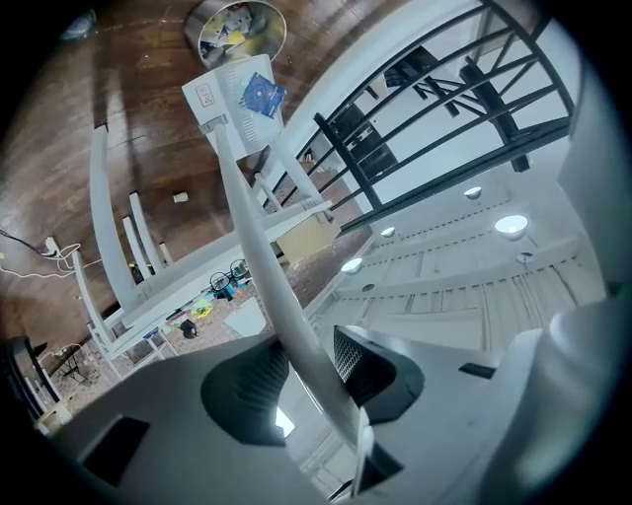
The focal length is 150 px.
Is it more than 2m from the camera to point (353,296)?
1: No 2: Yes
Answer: 2: Yes
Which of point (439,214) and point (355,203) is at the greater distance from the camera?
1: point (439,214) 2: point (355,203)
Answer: 2: point (355,203)
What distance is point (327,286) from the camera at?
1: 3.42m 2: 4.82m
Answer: 2: 4.82m
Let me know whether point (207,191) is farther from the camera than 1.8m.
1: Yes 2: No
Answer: 2: No
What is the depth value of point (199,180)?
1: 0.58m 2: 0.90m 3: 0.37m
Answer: 2: 0.90m
